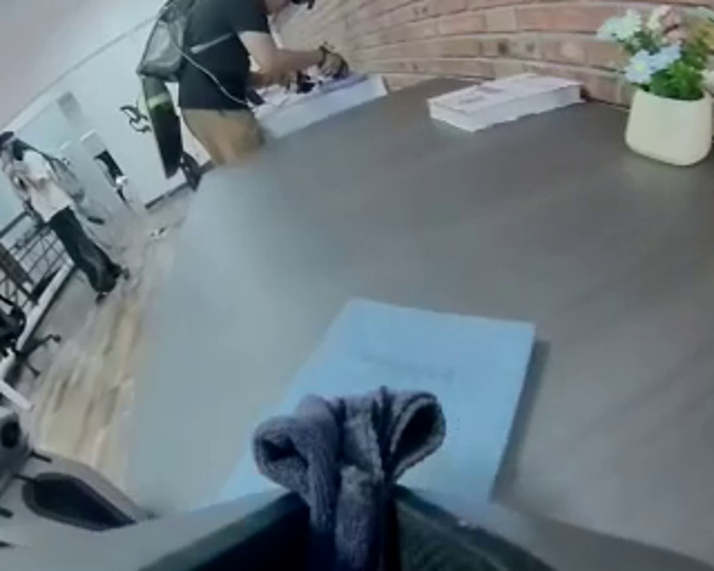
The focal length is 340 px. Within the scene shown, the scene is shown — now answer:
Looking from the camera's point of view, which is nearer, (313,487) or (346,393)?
(313,487)

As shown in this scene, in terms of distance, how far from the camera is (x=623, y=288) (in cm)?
21.6

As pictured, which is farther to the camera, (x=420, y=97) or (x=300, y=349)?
(x=420, y=97)

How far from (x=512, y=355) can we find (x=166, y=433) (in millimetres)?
282

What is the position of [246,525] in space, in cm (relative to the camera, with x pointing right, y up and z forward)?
(-2.9, -6.2, 7.2)

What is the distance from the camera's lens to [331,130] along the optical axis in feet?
2.737

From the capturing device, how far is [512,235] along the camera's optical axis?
0.302 m

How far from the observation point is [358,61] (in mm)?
1617

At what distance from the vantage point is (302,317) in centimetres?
30.8

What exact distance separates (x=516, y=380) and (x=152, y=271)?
3095mm

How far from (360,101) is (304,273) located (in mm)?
1316

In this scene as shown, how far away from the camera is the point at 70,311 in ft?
8.980

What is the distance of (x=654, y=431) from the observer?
0.138m

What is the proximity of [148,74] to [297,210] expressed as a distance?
1.244m

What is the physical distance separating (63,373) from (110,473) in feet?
4.339

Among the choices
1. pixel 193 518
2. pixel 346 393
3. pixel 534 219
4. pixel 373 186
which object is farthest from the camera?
pixel 373 186

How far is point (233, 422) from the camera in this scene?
0.239 m

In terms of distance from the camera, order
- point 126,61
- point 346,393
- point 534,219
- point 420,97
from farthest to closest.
point 126,61, point 420,97, point 534,219, point 346,393

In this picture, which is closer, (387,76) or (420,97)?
(420,97)

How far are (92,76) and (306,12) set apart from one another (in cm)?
329.3

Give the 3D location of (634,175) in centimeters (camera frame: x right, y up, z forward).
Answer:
(31.5, 13.3, 31.9)

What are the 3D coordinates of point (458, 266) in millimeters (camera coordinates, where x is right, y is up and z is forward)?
(90, 18, 292)

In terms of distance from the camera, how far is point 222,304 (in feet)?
1.228
